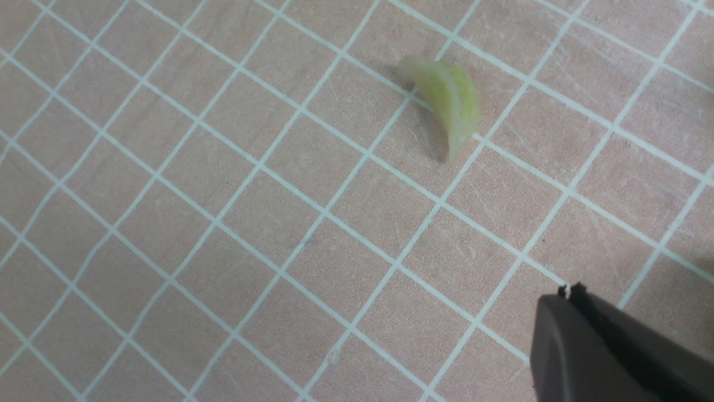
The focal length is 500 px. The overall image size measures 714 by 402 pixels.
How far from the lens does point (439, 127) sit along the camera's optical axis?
0.279 m

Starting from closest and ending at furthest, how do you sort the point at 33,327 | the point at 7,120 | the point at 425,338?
the point at 425,338 < the point at 33,327 < the point at 7,120

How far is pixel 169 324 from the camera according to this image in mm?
284

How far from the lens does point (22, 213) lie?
12.52 inches

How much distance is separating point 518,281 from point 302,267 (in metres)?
0.114

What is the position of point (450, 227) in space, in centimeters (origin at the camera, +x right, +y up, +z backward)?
(4.4, -0.9, -26.7)

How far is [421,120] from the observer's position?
0.282m

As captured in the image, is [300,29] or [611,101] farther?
[300,29]

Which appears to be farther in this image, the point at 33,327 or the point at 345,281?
the point at 33,327

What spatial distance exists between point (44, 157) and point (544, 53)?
31.1 cm

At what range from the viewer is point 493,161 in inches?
10.63

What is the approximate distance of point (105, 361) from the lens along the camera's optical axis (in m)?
0.286

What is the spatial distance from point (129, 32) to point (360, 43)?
0.513 feet

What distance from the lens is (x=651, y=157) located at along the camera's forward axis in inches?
10.07

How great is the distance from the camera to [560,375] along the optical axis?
0.082 metres

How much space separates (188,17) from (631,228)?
0.289 m

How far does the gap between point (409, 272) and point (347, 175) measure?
0.064 m

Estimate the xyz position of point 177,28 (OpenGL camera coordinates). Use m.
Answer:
(-0.122, 0.117, -0.327)

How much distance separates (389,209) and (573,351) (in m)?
0.190

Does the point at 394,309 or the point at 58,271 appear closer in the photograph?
the point at 394,309

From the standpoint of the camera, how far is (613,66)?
0.269 meters

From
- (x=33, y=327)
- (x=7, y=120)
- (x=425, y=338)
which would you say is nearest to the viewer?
(x=425, y=338)

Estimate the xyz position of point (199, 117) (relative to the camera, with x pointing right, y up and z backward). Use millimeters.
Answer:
(-102, 57, -309)
